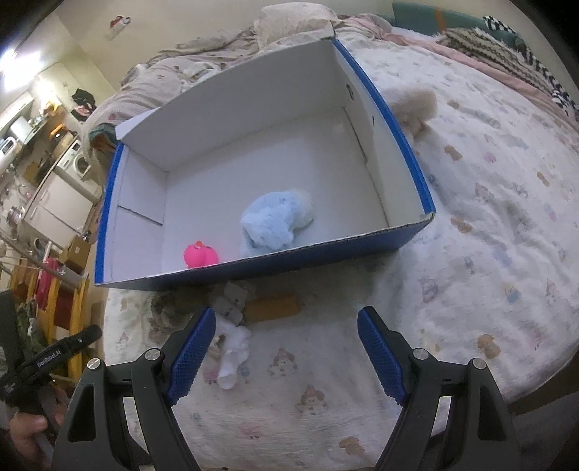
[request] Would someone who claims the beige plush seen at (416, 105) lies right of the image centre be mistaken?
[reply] No
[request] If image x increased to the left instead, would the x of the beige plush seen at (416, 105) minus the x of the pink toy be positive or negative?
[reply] Negative
